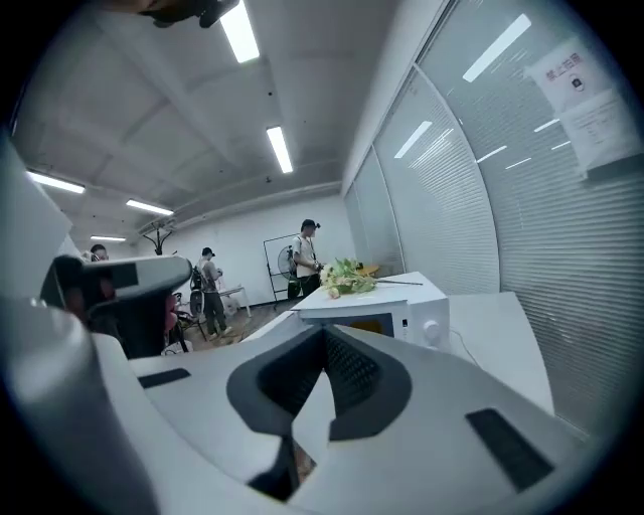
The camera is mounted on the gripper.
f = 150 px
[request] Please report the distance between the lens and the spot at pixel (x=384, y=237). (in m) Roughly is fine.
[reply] 2.20 m.
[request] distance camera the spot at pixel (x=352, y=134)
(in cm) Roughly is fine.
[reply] Looks like 219 cm.
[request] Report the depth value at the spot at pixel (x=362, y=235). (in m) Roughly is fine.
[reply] Maybe 3.26 m.
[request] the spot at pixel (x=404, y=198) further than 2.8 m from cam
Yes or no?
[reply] No
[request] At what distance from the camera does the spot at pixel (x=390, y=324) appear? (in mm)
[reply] Approximately 394 mm.
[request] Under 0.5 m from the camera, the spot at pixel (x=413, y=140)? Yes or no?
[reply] No
